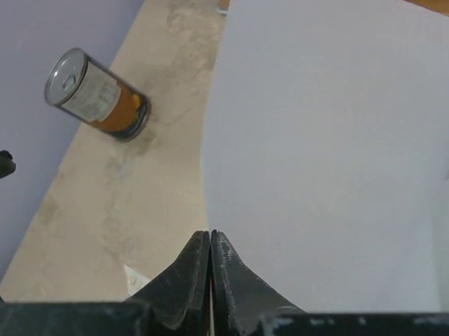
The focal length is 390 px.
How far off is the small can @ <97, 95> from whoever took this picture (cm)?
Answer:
44.8 cm
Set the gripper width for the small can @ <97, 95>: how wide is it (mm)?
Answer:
69 mm
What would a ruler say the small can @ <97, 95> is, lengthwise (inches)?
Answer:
5.0 in
